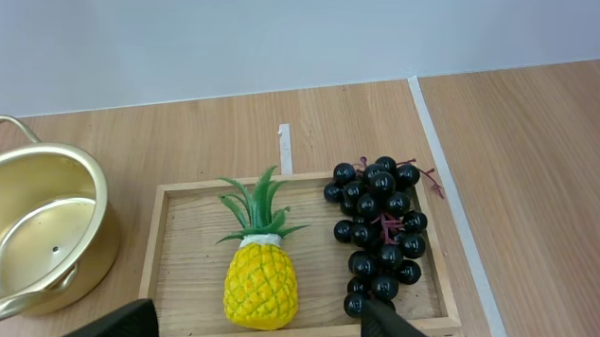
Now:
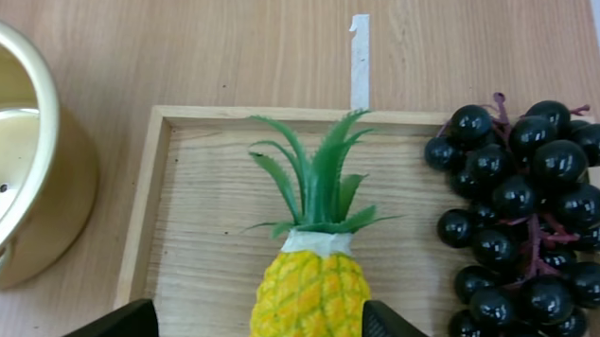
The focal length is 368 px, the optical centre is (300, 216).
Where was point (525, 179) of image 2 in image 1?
[370, 194]
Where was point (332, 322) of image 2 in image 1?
[268, 275]
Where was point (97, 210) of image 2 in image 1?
[120, 255]
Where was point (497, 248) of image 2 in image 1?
[363, 234]
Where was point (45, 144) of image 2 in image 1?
[101, 204]
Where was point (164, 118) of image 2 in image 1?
[165, 192]
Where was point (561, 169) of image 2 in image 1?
[383, 186]
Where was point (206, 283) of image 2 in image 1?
[196, 287]
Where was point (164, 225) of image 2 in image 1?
[166, 256]
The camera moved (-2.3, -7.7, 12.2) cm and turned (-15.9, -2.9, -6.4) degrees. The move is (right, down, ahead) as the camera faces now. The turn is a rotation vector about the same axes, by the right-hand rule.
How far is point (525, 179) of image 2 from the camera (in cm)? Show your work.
Same point in image 1: (370, 194)
Lens distortion: small
With the camera's turn undone = (370, 194) rotated by (15.9, 2.9, 6.4) degrees = (402, 96)
Disparity in x = 402 - 525 = -123 px
Pixels from centre = 402 - 300 = 102 px
Depth = (focal length × move right - pixels from centre × move ahead) / disparity = (368 × (-2.3) - 102 × 12.2) / (-123) = (-846.4 - 1244.4) / (-123) = -2090.8 / (-123) = 17.0 cm
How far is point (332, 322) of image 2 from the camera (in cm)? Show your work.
Same point in image 1: (268, 275)
Lens distortion: small
With the camera's turn undone = (268, 275) rotated by (15.9, 2.9, 6.4) degrees = (286, 169)
Disparity in y = 169 - 322 = -153 px
Pixels from centre = 169 - 216 = -47 px
Depth = (focal length × move down - pixels from centre × move ahead) / disparity = (368 × (-7.7) - (-47) × 12.2) / (-153) = (-2833.6 - (-573.4)) / (-153) = -2260.2 / (-153) = 14.8 cm
